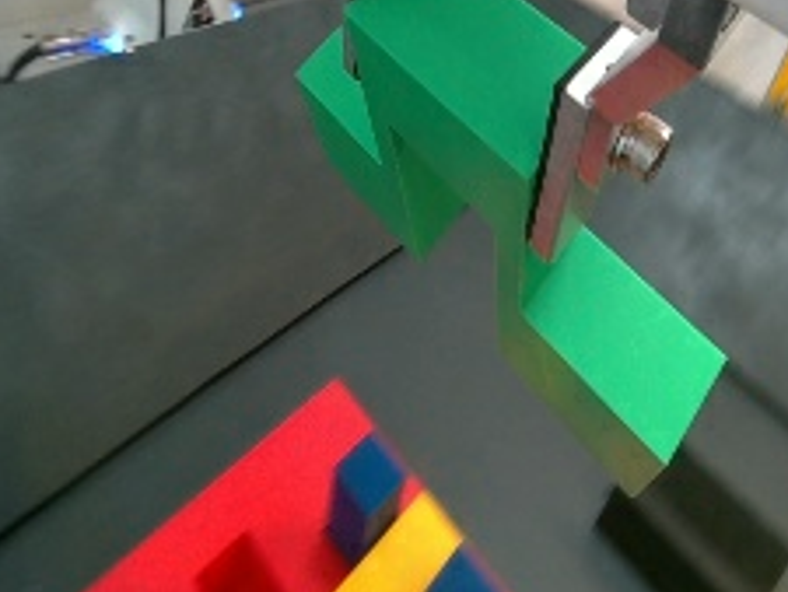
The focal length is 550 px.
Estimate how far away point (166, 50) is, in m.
0.434
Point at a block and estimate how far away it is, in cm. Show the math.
Position in the image: (365, 485)
Endpoints: (330, 530), (397, 464)
Size in pixels = sqrt((397 - 330)**2 + (530 - 464)**2) = 94 px
Real size ~ 5.3 cm
Distance from the camera = focal length * real size / size in pixels = 550 * 5.3 / 94 = 31.0 cm
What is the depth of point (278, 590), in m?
0.318
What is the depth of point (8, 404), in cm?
35.4
